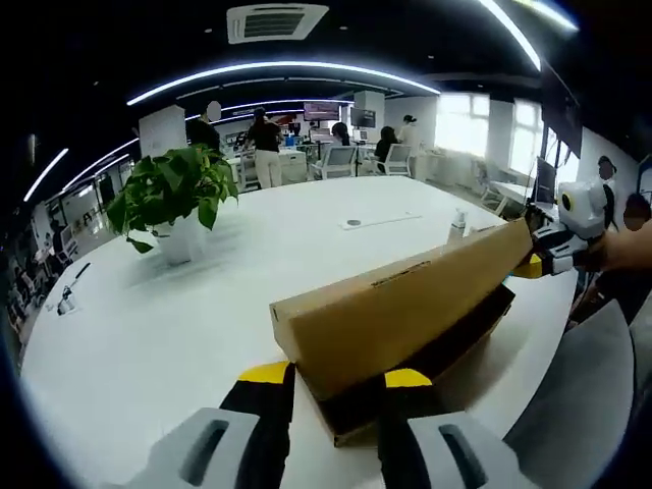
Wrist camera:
Operator: Check which of the spot at pixel x=365, y=133 and the spot at pixel x=295, y=99 is farther from the camera.
Robot: the spot at pixel x=295, y=99
Operator: Please tell me the depth of the spot at pixel x=194, y=399 as seen from the camera. (in inches)
Robot: 7.6 in
Operator: am i right that the spot at pixel x=479, y=401 is further from camera than the spot at pixel x=454, y=199
Robot: no
Operator: Any idea how far the spot at pixel x=316, y=197 is from the spot at pixel x=295, y=99, in inches?
Robot: 244.0 in
Operator: Where along the depth axis is the spot at pixel x=316, y=197, counting from the camera, in inches?
Robot: 32.5 in
Operator: Is the spot at pixel x=191, y=188 in excess of 23 in from the lens?
Robot: no
Operator: What's the straight distance from the spot at pixel x=479, y=401 over to the spot at pixel x=365, y=133, in inches?
Robot: 157.8 in
Operator: How long would a straight line from the spot at pixel x=454, y=199 to the spot at pixel x=194, y=399 be, in inches?
Robot: 45.0 in
